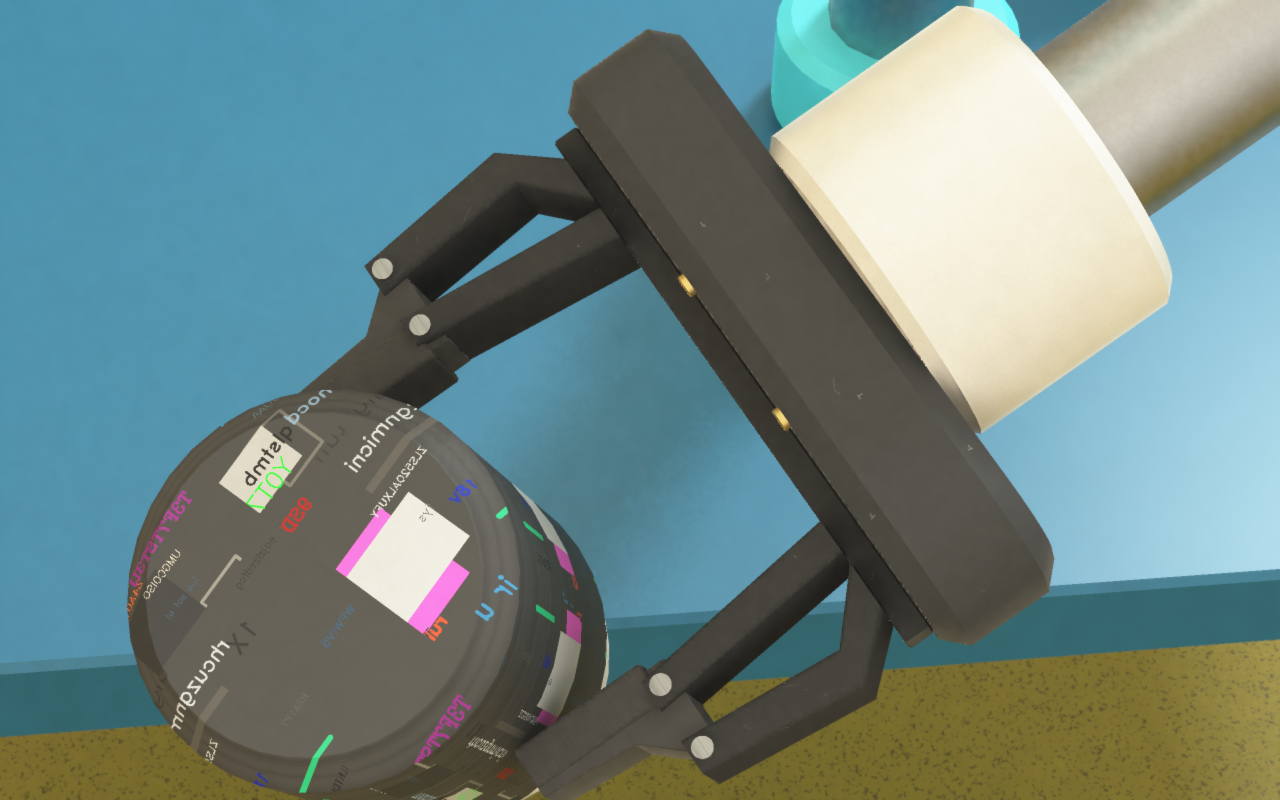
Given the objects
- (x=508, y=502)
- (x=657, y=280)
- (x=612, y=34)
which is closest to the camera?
(x=508, y=502)

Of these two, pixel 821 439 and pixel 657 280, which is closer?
pixel 821 439

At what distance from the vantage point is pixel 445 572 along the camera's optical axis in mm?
511

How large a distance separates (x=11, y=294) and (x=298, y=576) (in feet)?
0.91

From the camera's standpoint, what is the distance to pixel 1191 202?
800 millimetres

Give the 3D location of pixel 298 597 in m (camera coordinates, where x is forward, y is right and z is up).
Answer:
(0.515, -0.064, -0.037)

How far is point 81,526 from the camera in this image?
70.5 cm

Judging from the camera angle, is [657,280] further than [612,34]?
No

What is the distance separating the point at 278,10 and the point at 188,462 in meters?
0.35

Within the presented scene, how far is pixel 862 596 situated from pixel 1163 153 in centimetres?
10.7

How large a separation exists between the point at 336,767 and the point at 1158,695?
1.16 meters

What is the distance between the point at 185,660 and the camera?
517mm

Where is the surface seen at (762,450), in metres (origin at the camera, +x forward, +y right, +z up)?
(0.729, 0.033, -0.013)

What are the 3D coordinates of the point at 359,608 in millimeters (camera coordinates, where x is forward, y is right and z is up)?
(513, -52, -39)

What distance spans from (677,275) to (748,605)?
0.239 ft

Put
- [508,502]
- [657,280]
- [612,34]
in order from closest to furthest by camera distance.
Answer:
[508,502] < [657,280] < [612,34]

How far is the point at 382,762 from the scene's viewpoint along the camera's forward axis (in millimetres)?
509

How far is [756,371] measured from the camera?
1.781ft

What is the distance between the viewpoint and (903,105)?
538 mm

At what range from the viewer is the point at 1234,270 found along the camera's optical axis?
781 mm

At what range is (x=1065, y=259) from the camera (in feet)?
1.74

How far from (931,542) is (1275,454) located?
0.24 meters
